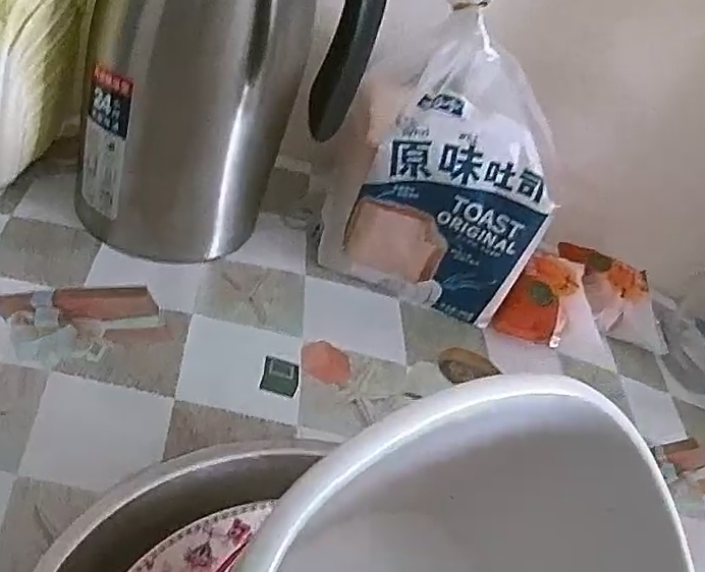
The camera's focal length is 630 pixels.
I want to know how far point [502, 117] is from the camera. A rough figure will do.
35 centimetres
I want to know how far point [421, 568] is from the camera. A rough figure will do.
14 centimetres
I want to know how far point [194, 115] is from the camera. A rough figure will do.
32 centimetres
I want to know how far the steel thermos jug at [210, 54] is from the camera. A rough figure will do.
31 centimetres
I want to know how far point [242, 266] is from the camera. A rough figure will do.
40 centimetres
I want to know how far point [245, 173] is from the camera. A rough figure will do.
37 centimetres
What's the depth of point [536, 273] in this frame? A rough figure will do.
45 centimetres
